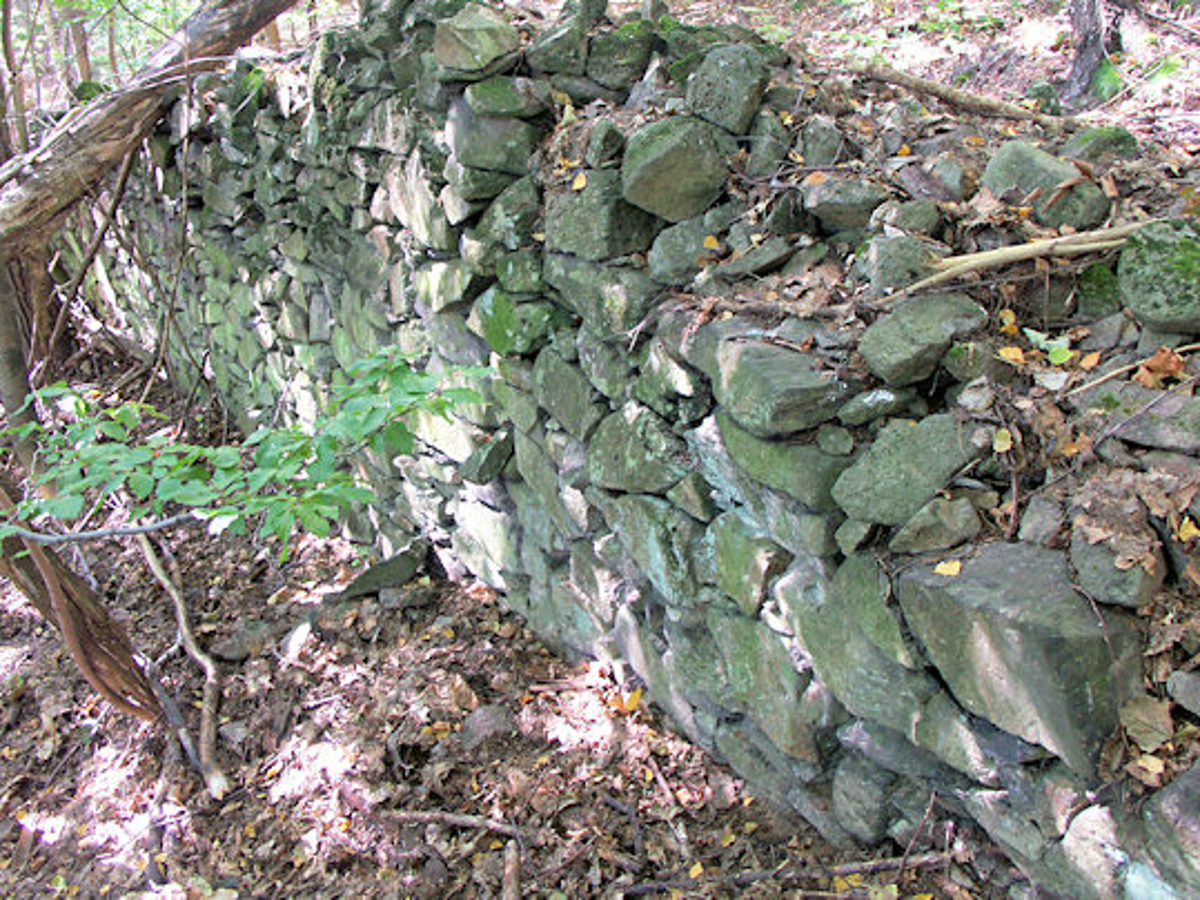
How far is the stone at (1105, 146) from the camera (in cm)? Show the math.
Edges: (1060, 150), (1138, 145)
Actual span ≈ 20.2 cm
Span in the image = √((1138 - 1060)² + (150 - 145)²) = 78 px
Focal length ≈ 870 px
Distance from the camera = focal length × actual span / span in the image = 870 × 20.2 / 78 = 225.3 cm
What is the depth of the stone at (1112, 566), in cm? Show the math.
Edges: (1071, 567), (1165, 567)
Actual span ≈ 16.5 cm
Span in the image = 1165 - 1071 = 94 px
Distance from the camera = focal length × actual span / span in the image = 870 × 16.5 / 94 = 152.7 cm
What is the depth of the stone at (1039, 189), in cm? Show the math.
Edges: (988, 160), (1106, 219)
Actual span ≈ 31.6 cm
Span in the image = √((1106 - 988)² + (219 - 160)²) = 132 px
Distance from the camera = focal length × actual span / span in the image = 870 × 31.6 / 132 = 208.3 cm
